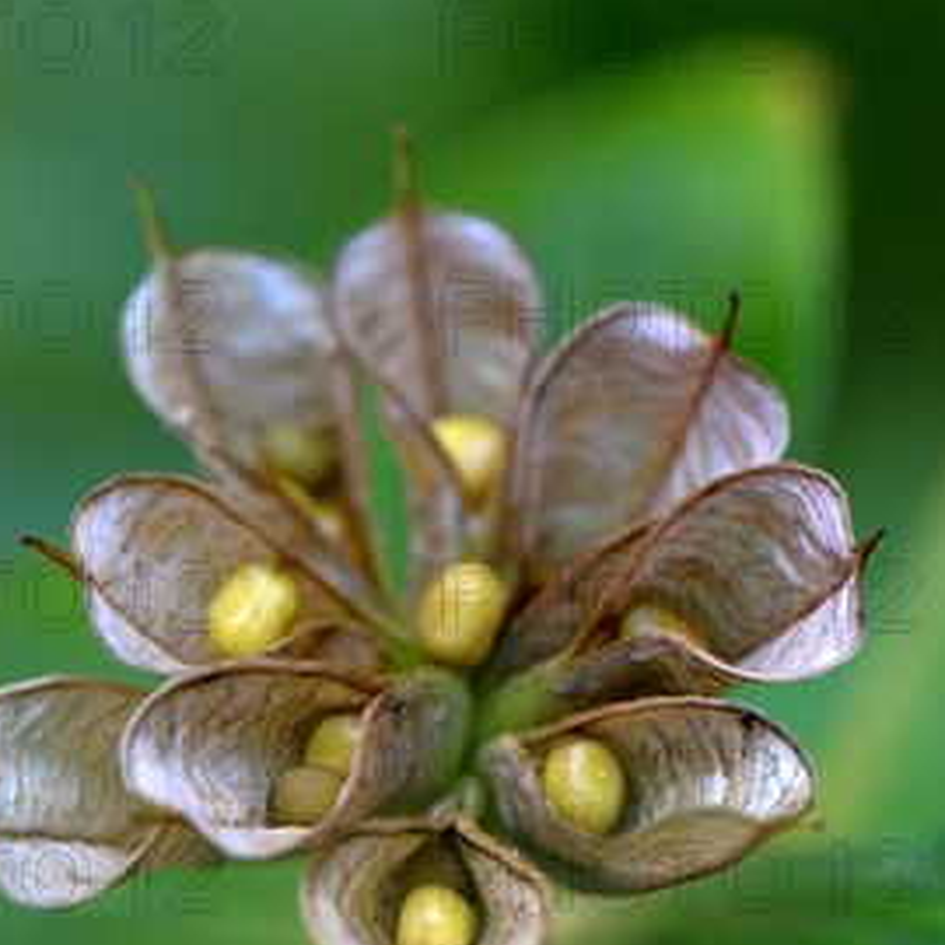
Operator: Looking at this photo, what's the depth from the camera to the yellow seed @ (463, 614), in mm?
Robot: 107 mm
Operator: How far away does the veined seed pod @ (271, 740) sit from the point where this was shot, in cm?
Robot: 10.3 cm
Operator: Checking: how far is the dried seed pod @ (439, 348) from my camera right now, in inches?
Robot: 4.6 in
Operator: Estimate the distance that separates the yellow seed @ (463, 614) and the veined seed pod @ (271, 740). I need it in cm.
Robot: 0.8 cm
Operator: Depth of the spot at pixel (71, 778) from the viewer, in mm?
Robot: 103 mm
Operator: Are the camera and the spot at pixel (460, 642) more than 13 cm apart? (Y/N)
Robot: N
